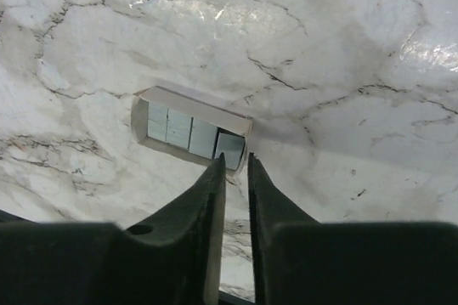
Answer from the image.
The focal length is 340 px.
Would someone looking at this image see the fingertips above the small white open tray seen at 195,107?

no

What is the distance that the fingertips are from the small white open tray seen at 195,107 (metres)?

0.036

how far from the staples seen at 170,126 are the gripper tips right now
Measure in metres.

0.041

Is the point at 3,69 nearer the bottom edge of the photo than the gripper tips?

no

